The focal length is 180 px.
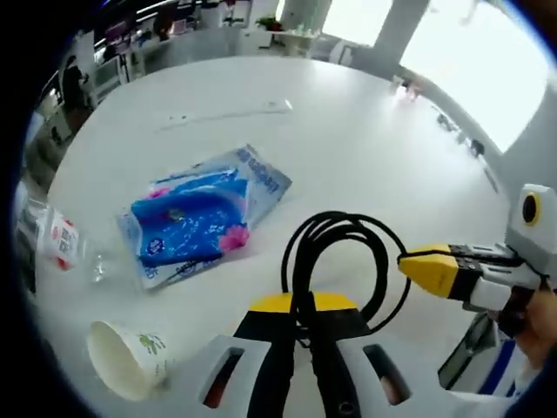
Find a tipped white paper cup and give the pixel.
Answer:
(122, 359)

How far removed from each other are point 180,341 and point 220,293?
0.08 m

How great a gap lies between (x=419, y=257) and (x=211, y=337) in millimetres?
203

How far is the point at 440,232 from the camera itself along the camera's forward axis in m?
0.28

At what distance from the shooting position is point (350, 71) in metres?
0.73

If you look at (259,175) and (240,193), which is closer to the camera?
(240,193)

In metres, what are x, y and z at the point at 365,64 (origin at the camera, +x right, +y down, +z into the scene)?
(1.010, -2.211, 1.916)

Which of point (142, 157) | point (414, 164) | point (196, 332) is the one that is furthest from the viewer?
point (414, 164)

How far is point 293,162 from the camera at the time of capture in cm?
28.0

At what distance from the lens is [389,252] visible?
23.2cm

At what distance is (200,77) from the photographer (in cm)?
42.5

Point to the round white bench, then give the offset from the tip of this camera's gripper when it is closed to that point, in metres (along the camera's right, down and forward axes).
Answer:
(365, 148), offset (0.145, -0.185, 0.221)

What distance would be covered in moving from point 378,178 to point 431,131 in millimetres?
557

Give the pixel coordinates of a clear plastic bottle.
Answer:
(57, 244)

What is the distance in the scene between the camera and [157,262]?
150mm

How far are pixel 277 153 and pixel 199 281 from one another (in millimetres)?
216

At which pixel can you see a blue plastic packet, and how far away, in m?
(196, 222), 0.176 m

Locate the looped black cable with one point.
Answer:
(335, 261)

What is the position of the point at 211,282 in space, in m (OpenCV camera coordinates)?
(-0.090, 0.072, 0.171)

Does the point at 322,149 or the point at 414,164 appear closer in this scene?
the point at 322,149

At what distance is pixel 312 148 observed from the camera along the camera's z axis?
12.09 inches

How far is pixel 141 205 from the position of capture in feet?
0.44
